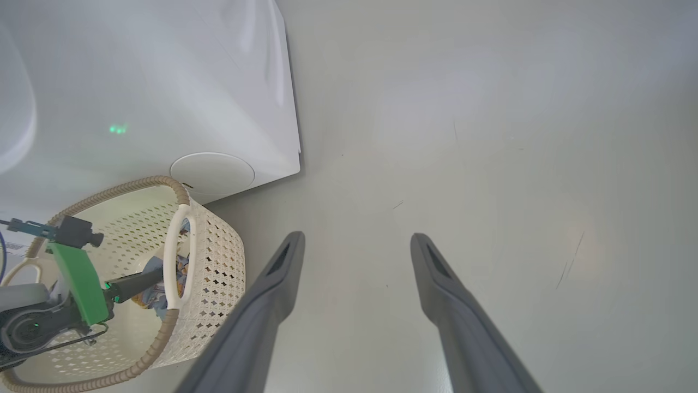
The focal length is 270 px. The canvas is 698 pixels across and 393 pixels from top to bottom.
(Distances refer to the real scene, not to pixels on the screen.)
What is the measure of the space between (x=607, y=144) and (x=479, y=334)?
40.9 centimetres

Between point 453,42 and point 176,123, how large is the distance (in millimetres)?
446

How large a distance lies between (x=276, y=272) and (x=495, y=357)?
0.061 meters

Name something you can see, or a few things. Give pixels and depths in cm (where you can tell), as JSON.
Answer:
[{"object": "white washing machine", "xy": [163, 82], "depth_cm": 24.0}, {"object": "white handle", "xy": [174, 251]}]

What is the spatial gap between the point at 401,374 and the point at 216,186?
0.356m

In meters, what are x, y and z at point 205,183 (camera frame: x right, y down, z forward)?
(-0.214, -0.021, 0.394)

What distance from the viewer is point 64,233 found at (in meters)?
0.251

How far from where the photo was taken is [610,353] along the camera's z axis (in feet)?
0.825

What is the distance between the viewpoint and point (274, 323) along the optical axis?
76 mm

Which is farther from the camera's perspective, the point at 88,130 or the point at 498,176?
the point at 498,176

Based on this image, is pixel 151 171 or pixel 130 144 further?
pixel 151 171

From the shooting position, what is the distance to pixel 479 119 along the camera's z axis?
388mm

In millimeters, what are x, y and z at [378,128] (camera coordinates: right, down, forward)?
(47, -111, 432)

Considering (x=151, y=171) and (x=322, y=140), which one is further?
(x=322, y=140)

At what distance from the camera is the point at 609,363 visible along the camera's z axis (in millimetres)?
249

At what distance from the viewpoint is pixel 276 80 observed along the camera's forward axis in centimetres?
41.8

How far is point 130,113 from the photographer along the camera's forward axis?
0.261m

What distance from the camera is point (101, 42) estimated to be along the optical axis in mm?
199
